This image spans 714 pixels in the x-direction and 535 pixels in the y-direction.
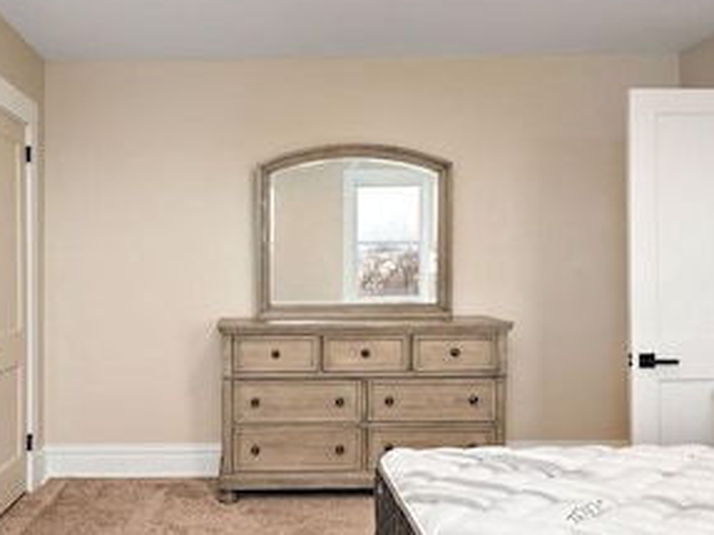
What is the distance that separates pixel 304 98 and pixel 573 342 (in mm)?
2160

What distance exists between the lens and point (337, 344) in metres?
3.63

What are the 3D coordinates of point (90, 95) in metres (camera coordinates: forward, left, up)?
(3.92, 1.61, 1.03)

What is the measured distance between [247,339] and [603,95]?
101 inches

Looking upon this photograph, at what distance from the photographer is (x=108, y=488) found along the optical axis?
3.61 m

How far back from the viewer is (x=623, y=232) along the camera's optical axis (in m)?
4.35

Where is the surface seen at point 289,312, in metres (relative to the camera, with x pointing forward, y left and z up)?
(4.01, 0.42, -0.27)

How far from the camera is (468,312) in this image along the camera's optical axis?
4.20m

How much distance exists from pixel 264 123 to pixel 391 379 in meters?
1.68

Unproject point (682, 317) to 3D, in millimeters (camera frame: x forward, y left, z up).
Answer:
(3481, -1475, -243)

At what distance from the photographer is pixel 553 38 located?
3988 mm

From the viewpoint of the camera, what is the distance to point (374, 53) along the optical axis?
407cm

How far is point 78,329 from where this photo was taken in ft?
12.8

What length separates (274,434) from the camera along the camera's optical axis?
3556 millimetres

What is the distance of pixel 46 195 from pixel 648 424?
3415mm

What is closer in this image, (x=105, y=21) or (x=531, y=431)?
(x=105, y=21)

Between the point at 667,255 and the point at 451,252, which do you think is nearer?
the point at 667,255

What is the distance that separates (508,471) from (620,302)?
2705 mm

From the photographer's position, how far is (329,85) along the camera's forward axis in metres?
4.14

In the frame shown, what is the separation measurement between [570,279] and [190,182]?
7.69ft
